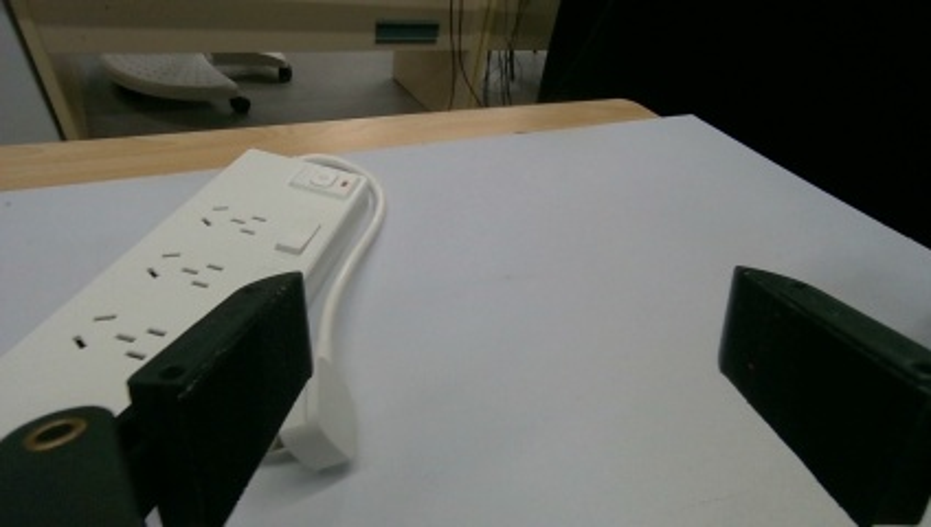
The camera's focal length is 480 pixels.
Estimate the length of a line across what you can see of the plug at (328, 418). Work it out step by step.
Actual size ≈ 3.7 cm
Opposite edges: (307, 463), (346, 384)
Size in the image = √((346 - 307)² + (463 - 384)²) = 88 px
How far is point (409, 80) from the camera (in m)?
1.981
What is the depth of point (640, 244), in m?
0.369
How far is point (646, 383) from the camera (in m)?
0.266
